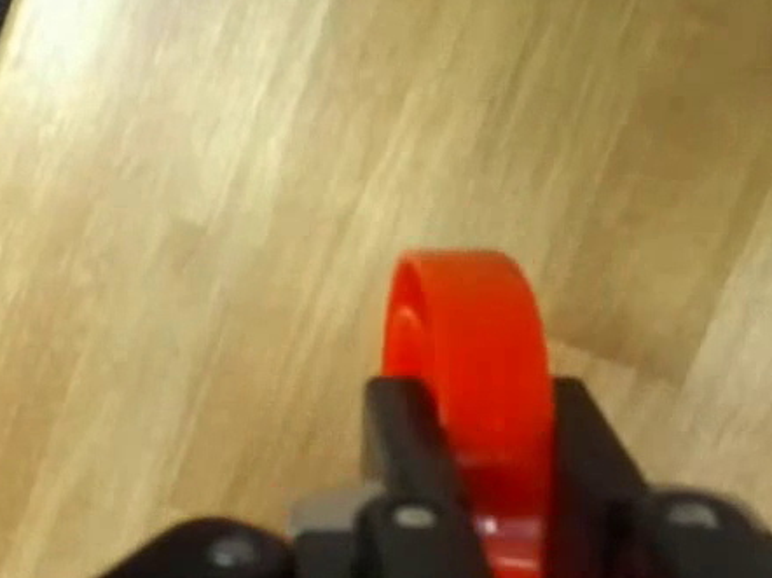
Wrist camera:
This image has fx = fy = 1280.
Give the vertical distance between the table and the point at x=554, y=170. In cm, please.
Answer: 0.0 cm
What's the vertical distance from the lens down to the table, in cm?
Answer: 23.6 cm
